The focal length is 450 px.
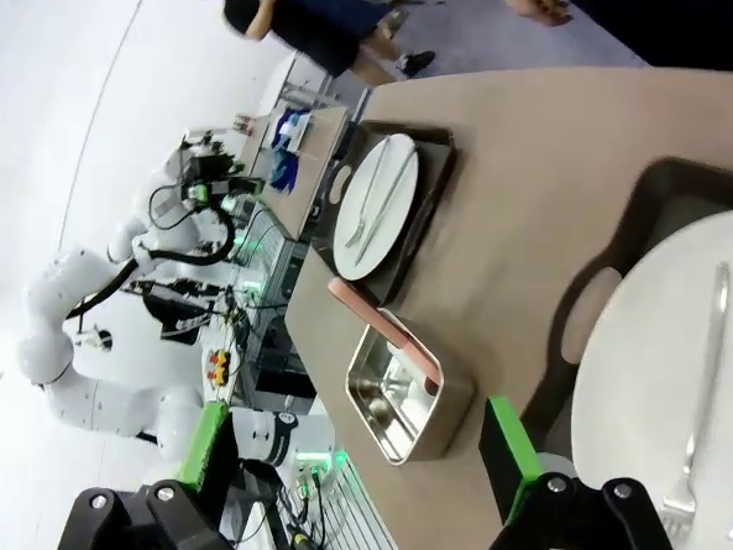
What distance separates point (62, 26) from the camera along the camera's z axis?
3109mm

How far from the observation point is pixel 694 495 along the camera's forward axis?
0.715 ft

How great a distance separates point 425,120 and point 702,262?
528 millimetres

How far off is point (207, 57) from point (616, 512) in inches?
178.54

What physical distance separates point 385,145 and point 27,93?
171.55 inches

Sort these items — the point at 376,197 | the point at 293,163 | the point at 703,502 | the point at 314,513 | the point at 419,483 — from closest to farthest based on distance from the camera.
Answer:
1. the point at 703,502
2. the point at 419,483
3. the point at 376,197
4. the point at 314,513
5. the point at 293,163

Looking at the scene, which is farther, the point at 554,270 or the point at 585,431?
the point at 554,270

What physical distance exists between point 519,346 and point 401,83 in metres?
0.628

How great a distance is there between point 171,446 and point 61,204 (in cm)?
400.3

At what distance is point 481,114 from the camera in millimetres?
572

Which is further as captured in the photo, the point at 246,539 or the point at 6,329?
the point at 6,329

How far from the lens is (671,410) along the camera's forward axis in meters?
0.257

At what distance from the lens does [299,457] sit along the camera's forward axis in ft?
2.978

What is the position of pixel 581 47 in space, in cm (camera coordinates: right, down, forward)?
(88.1, -94.7, 154.0)

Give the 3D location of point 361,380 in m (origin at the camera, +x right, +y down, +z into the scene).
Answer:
(-0.007, 0.139, 0.584)

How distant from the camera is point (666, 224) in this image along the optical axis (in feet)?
0.983

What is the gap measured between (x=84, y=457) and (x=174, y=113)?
10.446 ft

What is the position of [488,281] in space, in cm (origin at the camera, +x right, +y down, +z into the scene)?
(13.3, 0.6, 47.7)

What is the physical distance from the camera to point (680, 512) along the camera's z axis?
0.728ft

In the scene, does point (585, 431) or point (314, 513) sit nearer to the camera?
point (585, 431)

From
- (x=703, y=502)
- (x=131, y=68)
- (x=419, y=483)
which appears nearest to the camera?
(x=703, y=502)

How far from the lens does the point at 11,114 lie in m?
3.162

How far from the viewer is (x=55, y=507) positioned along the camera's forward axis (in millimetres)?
2429
